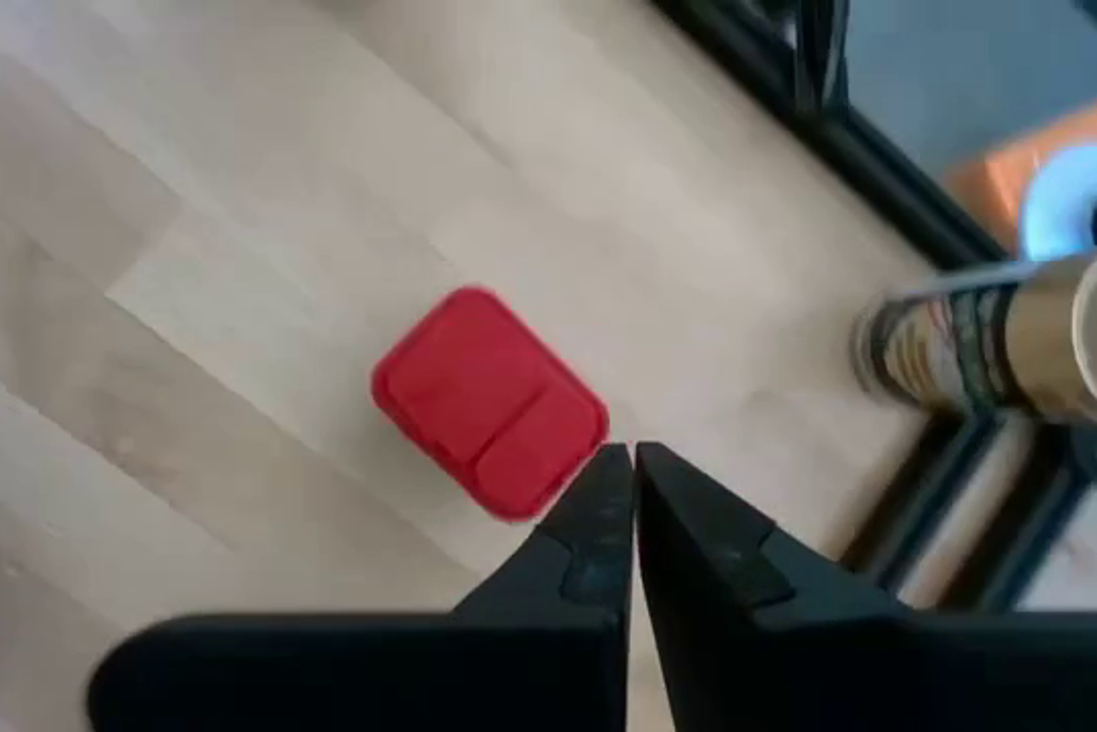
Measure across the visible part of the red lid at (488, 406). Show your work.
Actual size: about 4.6 cm
Endpoints: (436, 459), (547, 348)
Size in pixels = sqrt((547 - 436)^2 + (459 - 348)^2) = 157 px
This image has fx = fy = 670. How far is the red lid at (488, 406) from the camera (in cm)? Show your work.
Depth = focal length * actual size / size in pixels = 670 * 4.6 / 157 = 19.6 cm
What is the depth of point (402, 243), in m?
0.269
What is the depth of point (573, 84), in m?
0.285
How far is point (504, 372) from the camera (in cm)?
19.6
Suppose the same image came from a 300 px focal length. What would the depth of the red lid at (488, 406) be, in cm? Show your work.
Depth = focal length * actual size / size in pixels = 300 * 4.6 / 157 = 8.8 cm
